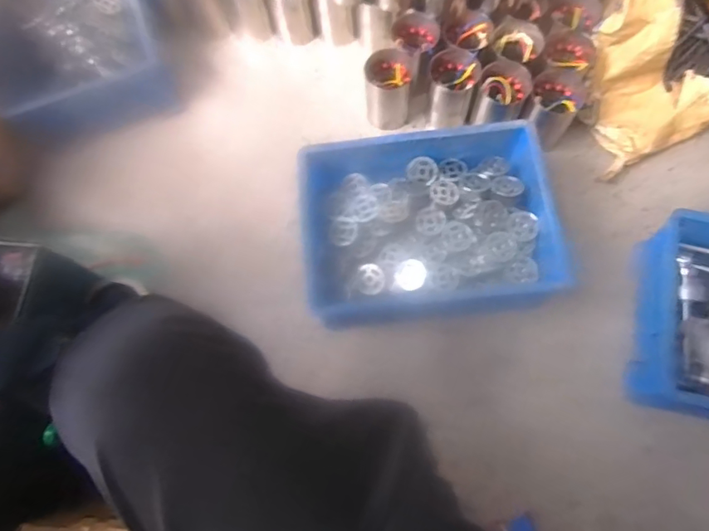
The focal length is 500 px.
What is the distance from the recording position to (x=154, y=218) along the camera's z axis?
3.026ft

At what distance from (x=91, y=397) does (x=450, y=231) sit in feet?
1.981

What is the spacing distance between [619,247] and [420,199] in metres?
0.363

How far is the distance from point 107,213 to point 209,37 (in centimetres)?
43.5

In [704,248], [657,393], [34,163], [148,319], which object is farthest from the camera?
[34,163]

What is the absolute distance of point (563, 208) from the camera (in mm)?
907

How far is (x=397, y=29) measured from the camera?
95.1 cm

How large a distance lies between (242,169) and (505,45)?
539mm

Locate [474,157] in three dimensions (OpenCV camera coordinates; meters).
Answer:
(0.207, -0.187, 0.855)

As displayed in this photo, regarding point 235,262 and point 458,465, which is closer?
point 458,465

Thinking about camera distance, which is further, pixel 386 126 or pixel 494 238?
pixel 386 126

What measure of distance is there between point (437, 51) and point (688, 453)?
0.745 metres

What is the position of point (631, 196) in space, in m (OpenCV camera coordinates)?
(0.504, -0.126, 0.903)

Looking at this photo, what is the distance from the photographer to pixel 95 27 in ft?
3.103

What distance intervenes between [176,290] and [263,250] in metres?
0.171

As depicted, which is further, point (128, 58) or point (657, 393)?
point (128, 58)

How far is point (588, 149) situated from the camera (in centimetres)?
93.1

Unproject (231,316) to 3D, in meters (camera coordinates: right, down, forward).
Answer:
(-0.223, 0.092, 0.896)

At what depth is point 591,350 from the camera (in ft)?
2.561

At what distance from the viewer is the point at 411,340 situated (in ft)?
2.764

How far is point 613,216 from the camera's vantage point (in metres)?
0.890

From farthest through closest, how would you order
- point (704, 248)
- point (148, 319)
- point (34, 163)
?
1. point (34, 163)
2. point (704, 248)
3. point (148, 319)

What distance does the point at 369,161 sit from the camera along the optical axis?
84.0cm
